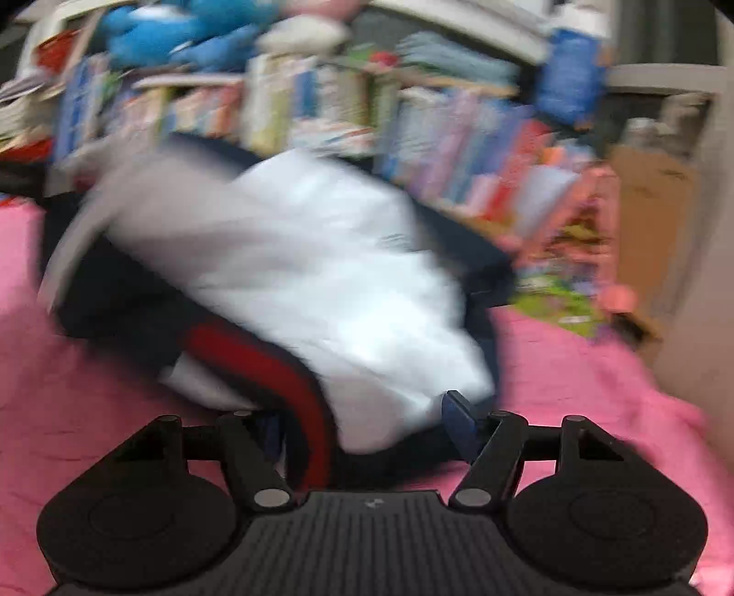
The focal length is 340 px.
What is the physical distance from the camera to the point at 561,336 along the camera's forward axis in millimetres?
404

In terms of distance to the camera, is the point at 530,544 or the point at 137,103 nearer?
the point at 530,544

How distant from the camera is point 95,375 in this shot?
163 mm

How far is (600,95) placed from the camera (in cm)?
43.7

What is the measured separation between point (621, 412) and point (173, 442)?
379mm

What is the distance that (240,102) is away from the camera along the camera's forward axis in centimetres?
44.0

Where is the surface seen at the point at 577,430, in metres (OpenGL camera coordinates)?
(0.055, -0.031, -0.078)

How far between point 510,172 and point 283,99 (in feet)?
1.341

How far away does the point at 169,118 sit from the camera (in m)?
0.438

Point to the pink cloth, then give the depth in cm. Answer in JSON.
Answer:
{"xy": [573, 389], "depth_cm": 30.5}

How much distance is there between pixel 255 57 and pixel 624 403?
0.724 metres

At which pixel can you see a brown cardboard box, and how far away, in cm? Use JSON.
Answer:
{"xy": [651, 220], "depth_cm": 39.4}

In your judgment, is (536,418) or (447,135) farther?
(447,135)

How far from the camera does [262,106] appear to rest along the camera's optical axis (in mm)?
476

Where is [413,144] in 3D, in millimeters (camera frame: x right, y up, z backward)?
(61, 272, -495)

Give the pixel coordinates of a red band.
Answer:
(275,366)

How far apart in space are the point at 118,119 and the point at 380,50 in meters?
0.494

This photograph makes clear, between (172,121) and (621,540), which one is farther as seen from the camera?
(172,121)

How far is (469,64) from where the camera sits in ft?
1.571

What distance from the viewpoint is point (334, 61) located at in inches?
18.07
